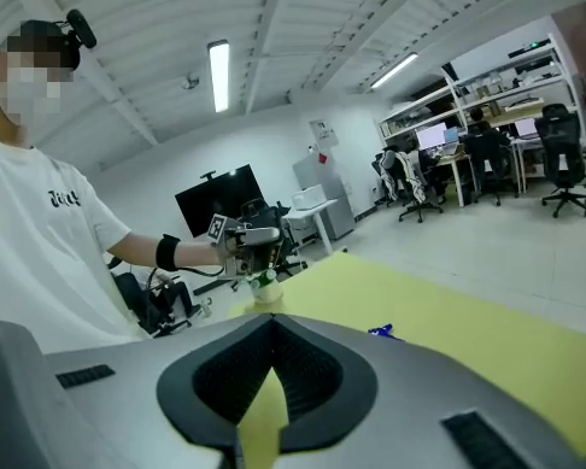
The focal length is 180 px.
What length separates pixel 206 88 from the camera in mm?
1933

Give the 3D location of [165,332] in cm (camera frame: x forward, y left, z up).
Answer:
(183.5, 157.5, -126.4)

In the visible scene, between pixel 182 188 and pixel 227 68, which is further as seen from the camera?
pixel 182 188

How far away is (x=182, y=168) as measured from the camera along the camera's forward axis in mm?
2656

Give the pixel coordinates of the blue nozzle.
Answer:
(380,333)

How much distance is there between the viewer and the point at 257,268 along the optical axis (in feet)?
1.325

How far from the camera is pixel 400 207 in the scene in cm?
329.2

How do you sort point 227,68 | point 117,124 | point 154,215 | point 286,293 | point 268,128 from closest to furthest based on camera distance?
point 286,293, point 227,68, point 117,124, point 154,215, point 268,128

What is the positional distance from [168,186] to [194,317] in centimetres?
219.0

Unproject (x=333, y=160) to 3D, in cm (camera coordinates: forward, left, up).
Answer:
(288.7, -68.9, 122.1)

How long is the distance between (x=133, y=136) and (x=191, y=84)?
1.648 m

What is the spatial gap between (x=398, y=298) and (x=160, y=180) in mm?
3460

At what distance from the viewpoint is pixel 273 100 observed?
300.1 centimetres

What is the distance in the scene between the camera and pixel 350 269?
2.343 ft

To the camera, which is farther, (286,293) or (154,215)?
(154,215)

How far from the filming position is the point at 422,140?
2.620m

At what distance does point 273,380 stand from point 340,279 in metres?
0.423

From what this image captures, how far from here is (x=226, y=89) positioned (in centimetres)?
164.7
